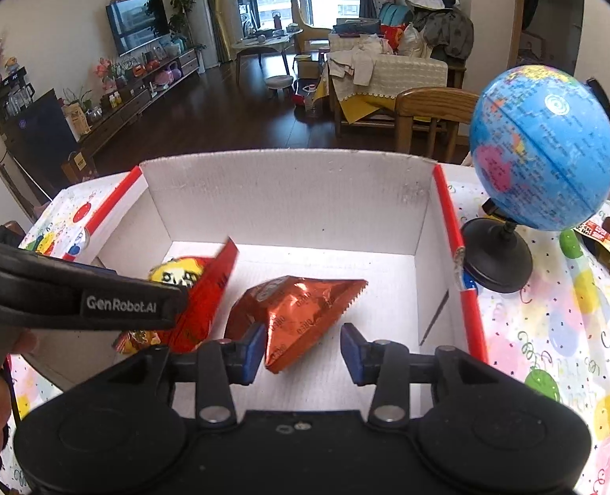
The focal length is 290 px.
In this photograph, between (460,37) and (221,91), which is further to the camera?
(221,91)

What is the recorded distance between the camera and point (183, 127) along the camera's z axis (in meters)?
2.306

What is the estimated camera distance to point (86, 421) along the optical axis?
41 millimetres

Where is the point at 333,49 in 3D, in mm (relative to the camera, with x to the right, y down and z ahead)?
(221, -1553, 1929)

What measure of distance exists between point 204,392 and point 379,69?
177.8 centimetres

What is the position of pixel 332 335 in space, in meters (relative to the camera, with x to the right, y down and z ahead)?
(0.025, 0.077, 0.251)

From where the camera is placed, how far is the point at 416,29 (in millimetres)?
1423

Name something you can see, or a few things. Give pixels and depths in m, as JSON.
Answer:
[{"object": "box", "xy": [290, 197], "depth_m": 0.288}, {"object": "wooden chair", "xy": [429, 106], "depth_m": 0.578}, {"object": "blue globe", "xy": [544, 149], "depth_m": 0.150}]

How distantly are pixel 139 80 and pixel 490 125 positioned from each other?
11.149ft

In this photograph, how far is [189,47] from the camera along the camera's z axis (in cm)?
323.3

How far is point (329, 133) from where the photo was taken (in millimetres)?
1956

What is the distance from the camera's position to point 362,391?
218 mm

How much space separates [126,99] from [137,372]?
10.549 ft

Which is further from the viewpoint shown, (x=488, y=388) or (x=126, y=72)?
(x=126, y=72)

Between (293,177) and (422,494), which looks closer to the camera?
(422,494)

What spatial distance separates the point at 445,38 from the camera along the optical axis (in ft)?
4.083

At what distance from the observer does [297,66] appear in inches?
104.08

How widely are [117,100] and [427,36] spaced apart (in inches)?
106.89
